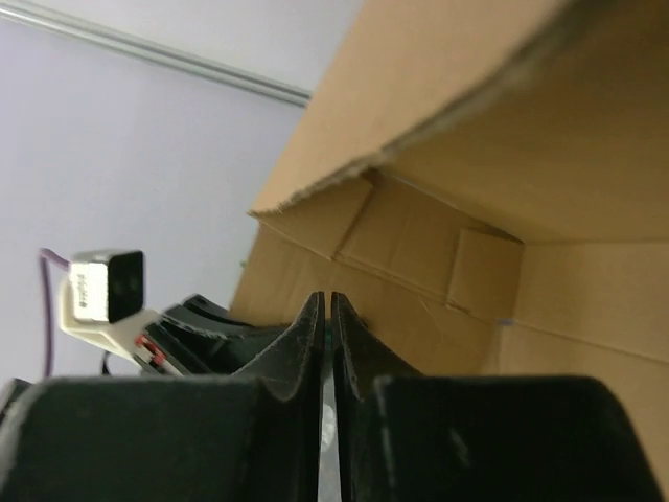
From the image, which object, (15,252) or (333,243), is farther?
(15,252)

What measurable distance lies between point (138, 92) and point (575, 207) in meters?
0.818

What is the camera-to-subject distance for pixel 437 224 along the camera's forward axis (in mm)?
262

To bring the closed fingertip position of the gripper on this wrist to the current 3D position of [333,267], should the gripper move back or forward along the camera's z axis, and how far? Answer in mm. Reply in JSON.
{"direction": "forward", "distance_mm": 106}

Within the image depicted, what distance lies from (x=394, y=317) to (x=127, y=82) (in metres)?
0.771

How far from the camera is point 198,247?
788 mm

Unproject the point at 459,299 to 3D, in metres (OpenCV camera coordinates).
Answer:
(0.081, 0.031, 0.262)

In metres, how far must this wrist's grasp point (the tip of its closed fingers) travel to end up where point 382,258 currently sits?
0.113

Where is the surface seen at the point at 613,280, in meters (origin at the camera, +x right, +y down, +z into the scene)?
(0.154, 0.016, 0.222)

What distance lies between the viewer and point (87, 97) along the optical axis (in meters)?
0.755

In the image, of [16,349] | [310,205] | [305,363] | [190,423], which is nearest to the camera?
[190,423]

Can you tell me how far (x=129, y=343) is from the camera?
0.233 metres

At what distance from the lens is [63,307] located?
23.2cm

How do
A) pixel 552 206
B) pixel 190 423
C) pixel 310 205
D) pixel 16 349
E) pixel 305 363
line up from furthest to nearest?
1. pixel 16 349
2. pixel 310 205
3. pixel 552 206
4. pixel 305 363
5. pixel 190 423

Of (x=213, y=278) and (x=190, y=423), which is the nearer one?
(x=190, y=423)

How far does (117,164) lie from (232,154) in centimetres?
21.4

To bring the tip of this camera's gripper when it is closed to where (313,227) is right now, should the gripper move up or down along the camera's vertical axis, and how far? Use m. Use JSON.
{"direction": "up", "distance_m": 0.033}

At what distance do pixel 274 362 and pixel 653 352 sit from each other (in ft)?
0.670

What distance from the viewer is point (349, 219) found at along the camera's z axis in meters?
0.254

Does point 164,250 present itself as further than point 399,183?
Yes

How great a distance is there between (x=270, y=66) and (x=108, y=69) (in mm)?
307

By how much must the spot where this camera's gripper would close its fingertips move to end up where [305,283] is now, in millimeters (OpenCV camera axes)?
(-15, 2, 106)

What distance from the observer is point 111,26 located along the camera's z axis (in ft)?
2.471

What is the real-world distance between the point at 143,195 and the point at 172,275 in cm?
16.2

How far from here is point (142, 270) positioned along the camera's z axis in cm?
26.7

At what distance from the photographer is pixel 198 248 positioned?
31.03 inches

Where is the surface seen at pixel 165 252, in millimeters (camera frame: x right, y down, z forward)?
(-316, 2, 770)
